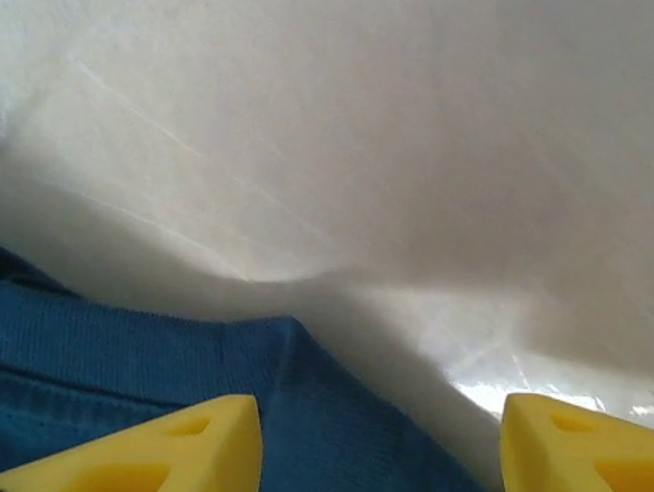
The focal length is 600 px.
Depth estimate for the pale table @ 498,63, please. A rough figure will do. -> The camera is 9 cm from the pale table @ 498,63.
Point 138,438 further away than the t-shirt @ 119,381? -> no
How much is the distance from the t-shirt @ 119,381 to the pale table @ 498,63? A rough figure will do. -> My estimate is 9 cm.
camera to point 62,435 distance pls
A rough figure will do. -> 12 cm or so.
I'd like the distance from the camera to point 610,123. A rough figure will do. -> Around 9 cm.
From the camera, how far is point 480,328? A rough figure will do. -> The depth is 11 cm.
